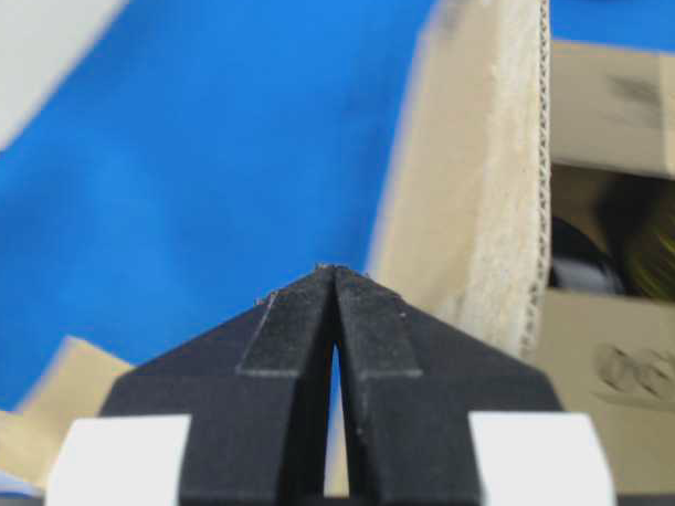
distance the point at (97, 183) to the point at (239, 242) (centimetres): 9.5
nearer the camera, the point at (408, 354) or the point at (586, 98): point at (408, 354)
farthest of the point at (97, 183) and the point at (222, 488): point at (97, 183)
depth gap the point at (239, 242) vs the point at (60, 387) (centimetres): 6.0
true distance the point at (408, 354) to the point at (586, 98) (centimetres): 25.2
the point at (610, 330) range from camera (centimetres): 22.8
